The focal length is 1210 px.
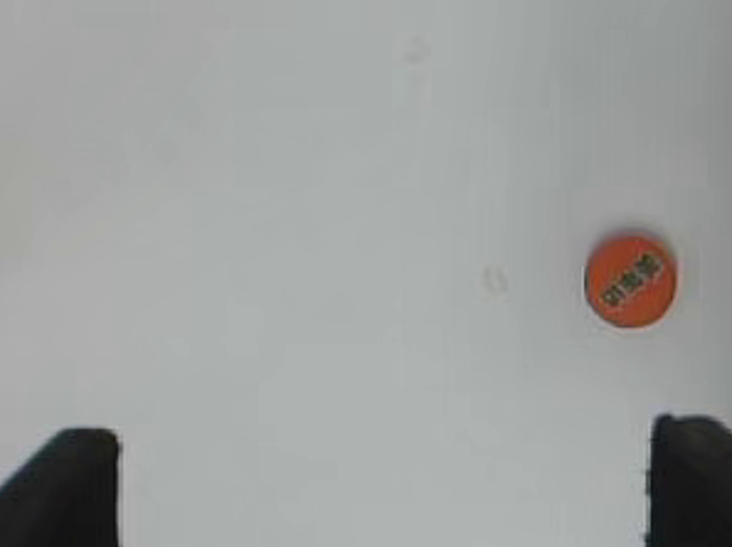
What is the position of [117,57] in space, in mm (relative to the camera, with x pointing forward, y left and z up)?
(442, 90, 78)

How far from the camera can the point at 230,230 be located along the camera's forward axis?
16.81 inches

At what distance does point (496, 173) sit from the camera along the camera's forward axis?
1.321ft

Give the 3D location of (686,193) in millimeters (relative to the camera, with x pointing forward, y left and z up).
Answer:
(387, -103, 26)

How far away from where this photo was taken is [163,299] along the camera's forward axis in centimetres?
43.2

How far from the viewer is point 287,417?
418mm

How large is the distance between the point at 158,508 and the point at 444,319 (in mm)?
122

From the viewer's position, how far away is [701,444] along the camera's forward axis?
0.364 feet

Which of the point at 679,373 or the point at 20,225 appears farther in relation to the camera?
the point at 20,225

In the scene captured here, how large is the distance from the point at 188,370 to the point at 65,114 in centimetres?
10.6

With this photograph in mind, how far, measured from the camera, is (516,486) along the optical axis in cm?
39.7

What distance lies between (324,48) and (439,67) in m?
0.042

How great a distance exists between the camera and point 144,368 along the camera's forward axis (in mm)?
433

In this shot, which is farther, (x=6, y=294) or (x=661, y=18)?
(x=6, y=294)

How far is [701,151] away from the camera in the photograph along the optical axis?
0.387 m

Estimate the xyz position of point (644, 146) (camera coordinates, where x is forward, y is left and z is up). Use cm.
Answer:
(39.1, -9.1, 4.1)

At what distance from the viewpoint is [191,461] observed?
0.426m

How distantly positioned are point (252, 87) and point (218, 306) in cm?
7.8

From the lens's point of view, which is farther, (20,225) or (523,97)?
(20,225)

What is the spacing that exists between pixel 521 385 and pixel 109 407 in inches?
5.82

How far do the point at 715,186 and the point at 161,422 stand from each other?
0.206 metres
